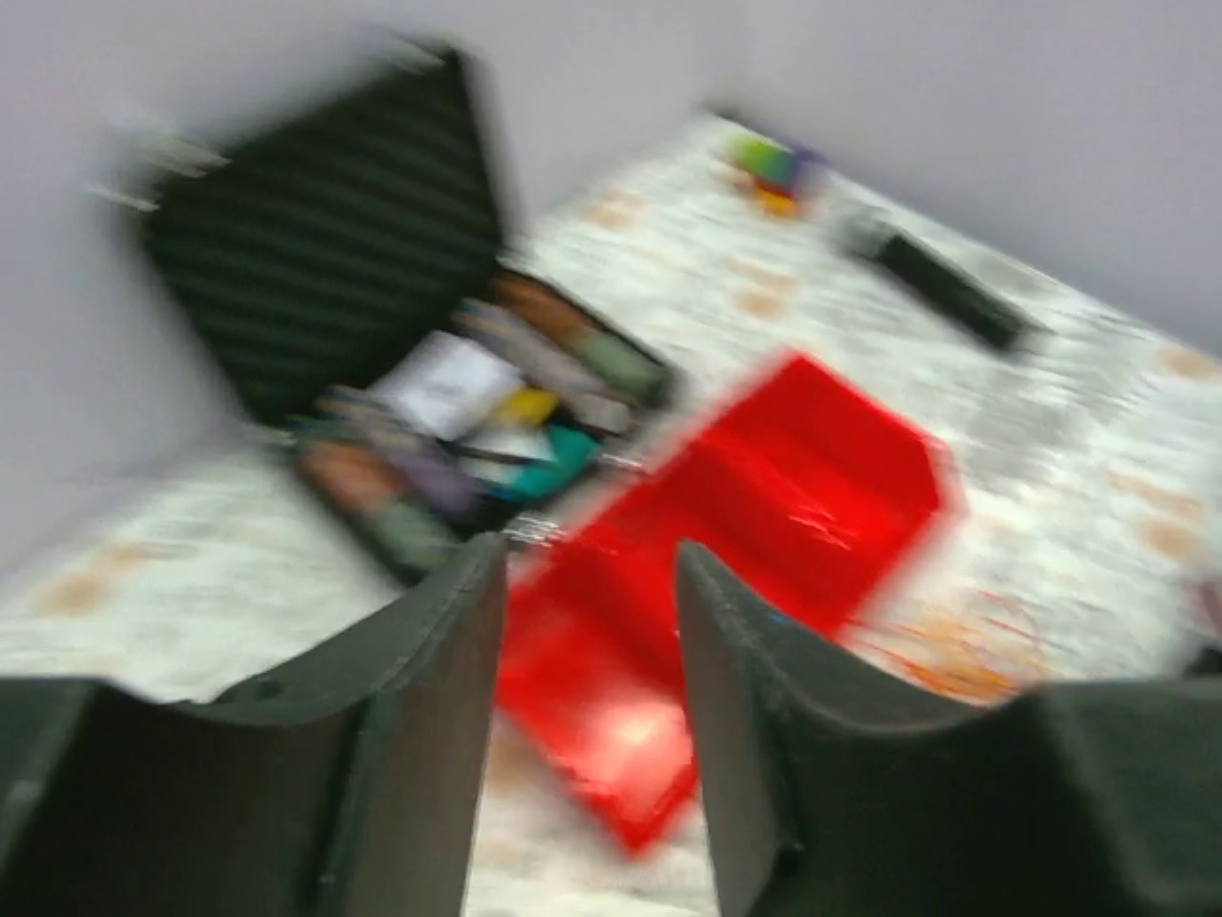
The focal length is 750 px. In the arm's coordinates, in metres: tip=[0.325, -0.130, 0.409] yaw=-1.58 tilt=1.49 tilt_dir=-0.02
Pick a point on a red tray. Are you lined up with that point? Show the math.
Red tray: pixel (808, 530)
Where the gripper would land if lowered straight down: (579, 853)
Error right in the picture: about 0.157 m
Error up in the picture: about 0.193 m
Picture right, in the arm's axes = (cos(yaw), sin(yaw)) = (cos(-1.58), sin(-1.58)) = (-0.009, -1.000)
Picture up, in the arm's axes = (-sin(yaw), cos(yaw)) = (1.000, -0.009)
Move = error right * picture right + error up * picture up = 0.157 * (-0.009, -1.000) + 0.193 * (1.000, -0.009) = (0.192, -0.159) m
New position = tip + move = (0.325, -0.130) + (0.192, -0.159) = (0.517, -0.289) m
Distance to move = sqrt(0.192^2 + (-0.159)^2) = 0.249 m
Lined up (within 0.02 m)? 0.249 >= 0.02, so no
